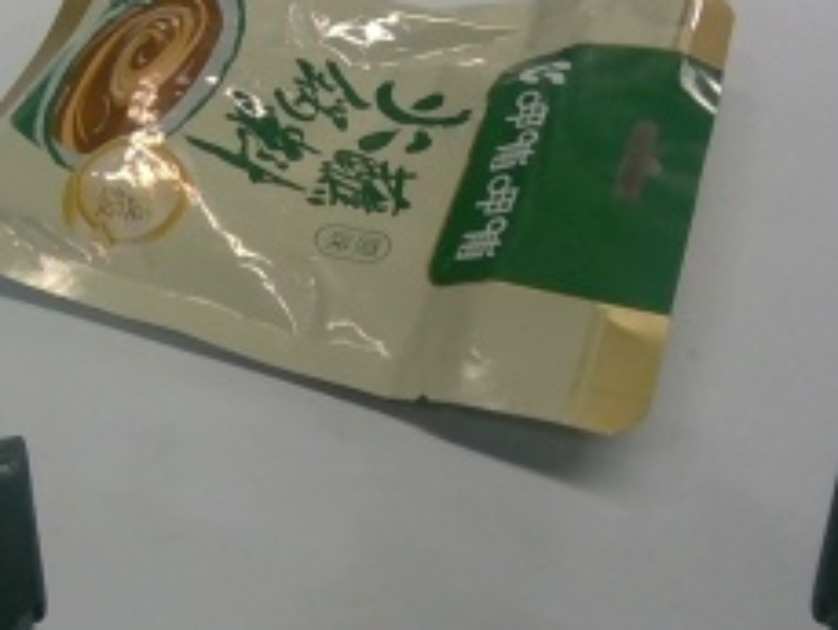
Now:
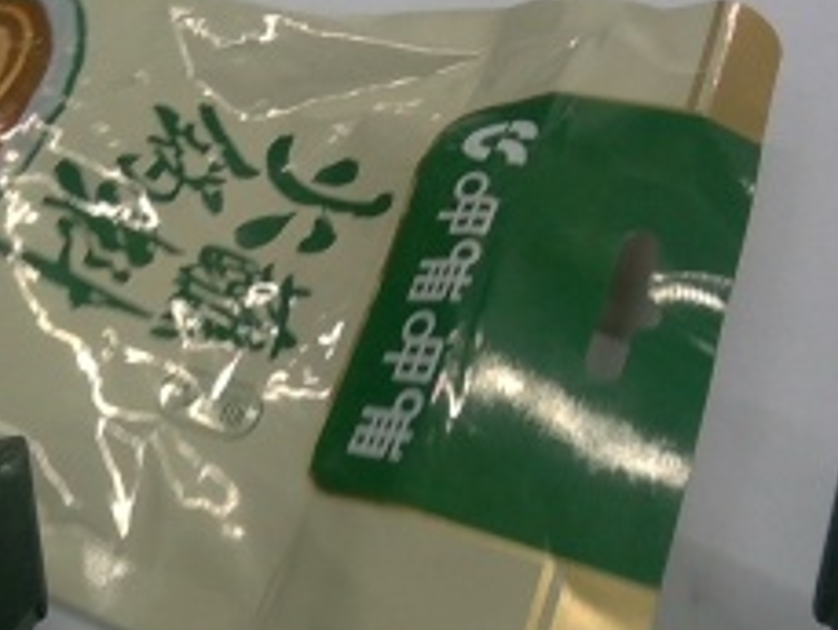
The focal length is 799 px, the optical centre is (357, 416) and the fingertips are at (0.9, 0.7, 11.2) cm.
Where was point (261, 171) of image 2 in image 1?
[372, 104]
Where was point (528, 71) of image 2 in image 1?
[559, 34]
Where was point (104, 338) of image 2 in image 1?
[275, 203]
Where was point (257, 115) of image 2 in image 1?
[370, 65]
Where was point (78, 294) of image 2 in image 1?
[255, 175]
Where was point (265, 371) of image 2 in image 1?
[390, 223]
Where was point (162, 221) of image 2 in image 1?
[307, 133]
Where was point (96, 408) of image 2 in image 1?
[273, 246]
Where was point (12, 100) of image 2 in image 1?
[199, 53]
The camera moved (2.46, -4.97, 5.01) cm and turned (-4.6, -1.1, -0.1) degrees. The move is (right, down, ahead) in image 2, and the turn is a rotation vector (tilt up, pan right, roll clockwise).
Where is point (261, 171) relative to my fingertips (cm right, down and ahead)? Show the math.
In image 1: (372, 104)
Lens distortion: small
Without the rotation = (372, 104) rotated by (4.6, 1.1, 0.1) degrees = (389, 27)
Parallax in y = 27 − 171 = -144 px
Pixels from centre = 27 − 416 = -389 px
Depth = (focal length × move down − pixels from centre × move ahead) / parallax = (799 × (-4.97) − (-389) × 5.01) / (-144) = (-3971.03 − (-1948.89)) / (-144) = -2022.14 / (-144) = 14.0 cm
Right of the camera = (x − centre x) × depth / focal length = (261 − 357) × 14.0 / 799 = -1.7 cm
Down from the camera = (y − centre y) × depth / focal length = (171 − 416) × 14.0 / 799 = -4.3 cm
Offset = (right, down, depth) − fingertips = (-1.7, -4.3, 14.0) − (0.9, 0.7, 11.2) = (-2.6, -5.0, 2.8) cm
Between the fingers? no
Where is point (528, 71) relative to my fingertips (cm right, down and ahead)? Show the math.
In image 1: (559, 34)
Lens distortion: small
Without the rotation = (559, 34) rotated by (4.6, 1.1, 0.1) degrees = (585, -50)
Parallax in y = -50 − 71 = -121 px
Pixels from centre = -50 − 416 = -466 px
Depth = (focal length × move down − pixels from centre × move ahead) / parallax = (799 × (-4.97) − (-466) × 5.01) / (-121) = (-3971.03 − (-2334.66)) / (-121) = -1636.37 / (-121) = 13.5 cm
Right of the camera = (x − centre x) × depth / focal length = (528 − 357) × 13.5 / 799 = 2.9 cm
Down from the camera = (y − centre y) × depth / focal length = (71 − 416) × 13.5 / 799 = -5.8 cm
Offset = (right, down, depth) − fingertips = (2.9, -5.8, 13.5) − (0.9, 0.7, 11.2) = (2.0, -6.5, 2.3) cm
Between the fingers? no
